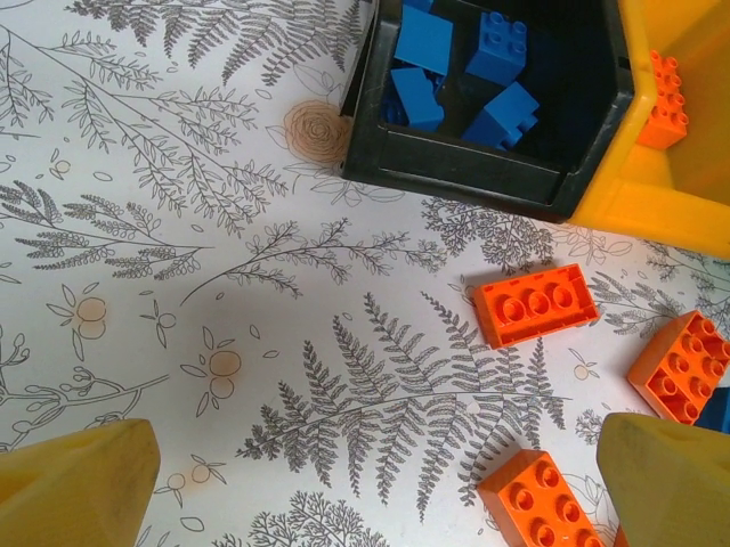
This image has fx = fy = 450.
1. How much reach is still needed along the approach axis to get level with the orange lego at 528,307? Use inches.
Approximately 5.0 in
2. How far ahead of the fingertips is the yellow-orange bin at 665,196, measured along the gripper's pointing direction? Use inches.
Approximately 6.1 in
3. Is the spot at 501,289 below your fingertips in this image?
No
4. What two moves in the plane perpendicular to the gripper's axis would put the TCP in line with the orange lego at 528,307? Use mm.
79 mm to the right, 41 mm down
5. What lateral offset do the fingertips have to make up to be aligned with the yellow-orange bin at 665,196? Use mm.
153 mm to the right
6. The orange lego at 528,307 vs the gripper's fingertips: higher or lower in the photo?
Higher
